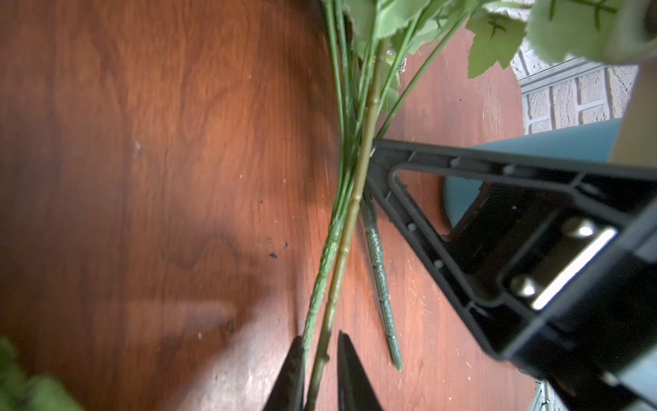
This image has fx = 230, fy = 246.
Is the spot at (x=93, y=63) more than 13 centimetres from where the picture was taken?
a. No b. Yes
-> a. No
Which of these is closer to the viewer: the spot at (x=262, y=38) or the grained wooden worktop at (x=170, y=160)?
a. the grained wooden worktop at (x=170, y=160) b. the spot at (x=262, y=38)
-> a. the grained wooden worktop at (x=170, y=160)
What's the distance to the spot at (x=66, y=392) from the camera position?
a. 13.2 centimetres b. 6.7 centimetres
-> b. 6.7 centimetres
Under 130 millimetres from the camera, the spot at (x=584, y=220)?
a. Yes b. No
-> a. Yes
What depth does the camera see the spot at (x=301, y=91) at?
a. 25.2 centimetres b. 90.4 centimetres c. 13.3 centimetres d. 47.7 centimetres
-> c. 13.3 centimetres
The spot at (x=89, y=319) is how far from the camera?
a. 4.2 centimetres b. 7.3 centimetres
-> b. 7.3 centimetres
